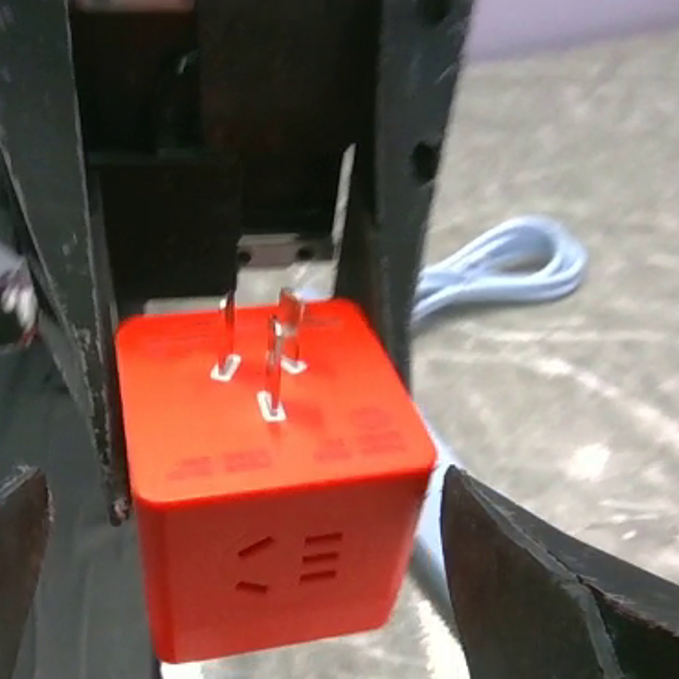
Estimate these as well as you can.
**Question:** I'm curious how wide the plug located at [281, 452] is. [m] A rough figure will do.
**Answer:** Roughly 0.06 m.

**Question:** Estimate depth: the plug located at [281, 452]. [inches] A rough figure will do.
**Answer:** Roughly 5 in.

